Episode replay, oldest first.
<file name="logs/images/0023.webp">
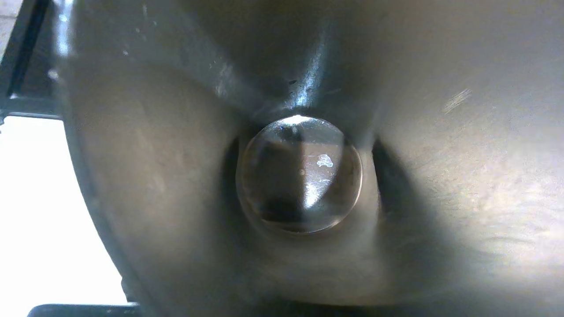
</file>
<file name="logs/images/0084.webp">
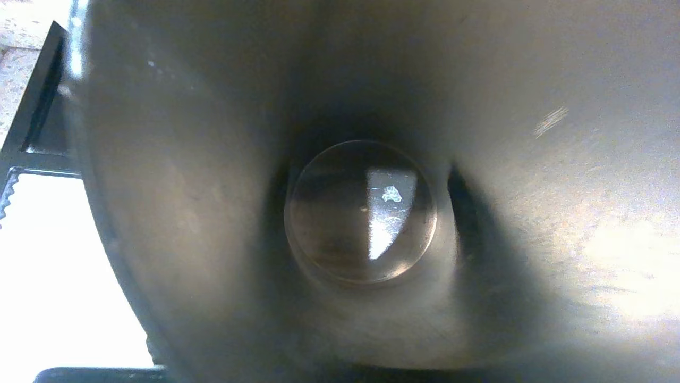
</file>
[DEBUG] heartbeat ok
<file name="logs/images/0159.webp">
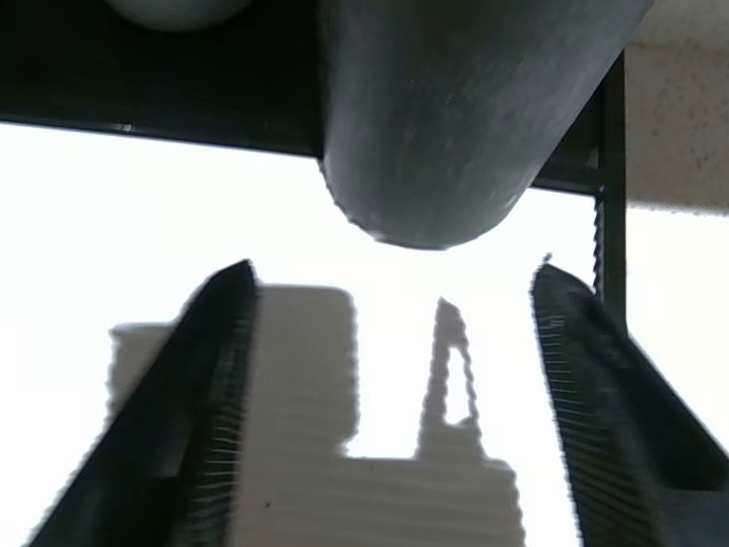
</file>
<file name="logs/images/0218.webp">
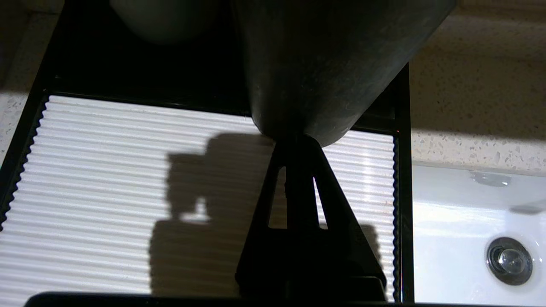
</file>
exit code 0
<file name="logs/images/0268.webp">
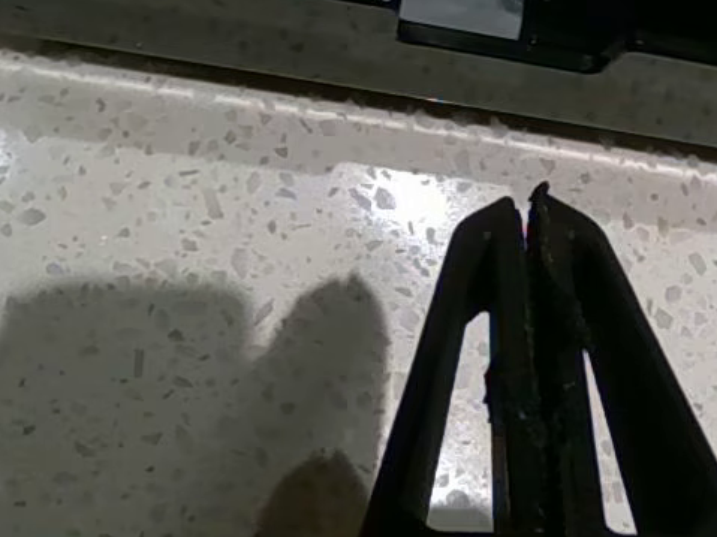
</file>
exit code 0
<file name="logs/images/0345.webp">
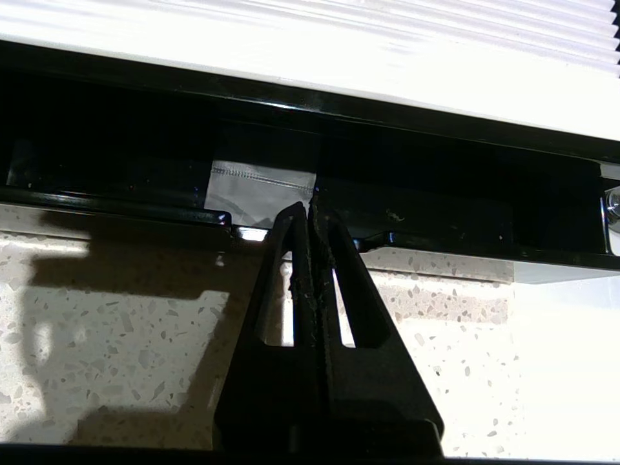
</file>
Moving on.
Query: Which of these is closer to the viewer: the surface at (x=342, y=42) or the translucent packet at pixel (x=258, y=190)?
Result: The surface at (x=342, y=42), I think.
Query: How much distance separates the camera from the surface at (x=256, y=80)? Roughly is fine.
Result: That's 109 millimetres.
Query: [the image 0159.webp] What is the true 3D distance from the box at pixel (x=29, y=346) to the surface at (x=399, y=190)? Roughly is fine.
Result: I get 112 millimetres.
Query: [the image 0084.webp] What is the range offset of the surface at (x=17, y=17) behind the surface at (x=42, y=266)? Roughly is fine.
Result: Approximately 87 millimetres.
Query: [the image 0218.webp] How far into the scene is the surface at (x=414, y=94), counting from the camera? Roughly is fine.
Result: Its depth is about 245 millimetres.
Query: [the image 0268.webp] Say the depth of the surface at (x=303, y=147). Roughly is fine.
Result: Around 227 millimetres.
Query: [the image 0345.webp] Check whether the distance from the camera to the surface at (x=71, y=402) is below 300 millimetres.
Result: yes
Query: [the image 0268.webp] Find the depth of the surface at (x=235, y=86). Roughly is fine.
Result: Around 228 millimetres.
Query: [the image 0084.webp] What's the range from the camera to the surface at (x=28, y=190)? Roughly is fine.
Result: About 146 millimetres from the camera.
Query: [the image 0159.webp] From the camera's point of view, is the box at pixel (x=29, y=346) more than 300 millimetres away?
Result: no
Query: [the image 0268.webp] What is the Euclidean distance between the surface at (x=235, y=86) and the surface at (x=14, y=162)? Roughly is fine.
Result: Roughly 51 millimetres in a straight line.
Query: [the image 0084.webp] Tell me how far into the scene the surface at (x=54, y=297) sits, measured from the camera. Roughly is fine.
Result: Close to 137 millimetres.
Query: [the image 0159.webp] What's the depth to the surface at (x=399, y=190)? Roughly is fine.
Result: Somewhere near 174 millimetres.
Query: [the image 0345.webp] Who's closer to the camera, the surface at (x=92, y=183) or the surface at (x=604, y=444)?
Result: The surface at (x=92, y=183) is in front.
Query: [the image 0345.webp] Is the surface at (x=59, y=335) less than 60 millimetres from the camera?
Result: no
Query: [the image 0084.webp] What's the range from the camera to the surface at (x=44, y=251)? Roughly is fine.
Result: Somewhere near 142 millimetres.
